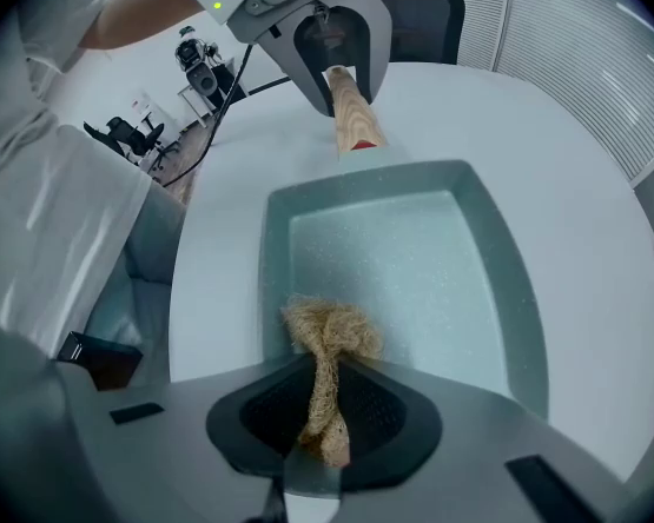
How far away does the tan fibre scrubber at x=325, y=361 sit from the point where this was shot in meters? Roughly is fine. -> 0.10 m
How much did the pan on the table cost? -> Can't tell from the photo.
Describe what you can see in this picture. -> A bundle of tan fibres is held in a gripper over a square, pale green pan on a white table, while another gripper is at the pan's wooden handle and office furniture stands in the background.
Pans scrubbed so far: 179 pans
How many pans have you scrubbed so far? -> I have scrubbed 179 pans so far.
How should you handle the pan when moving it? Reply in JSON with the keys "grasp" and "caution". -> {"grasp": "hold it firmly by the wooden handle", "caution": "keep it level and move it slowly so it doesn't tip or knock anything"}
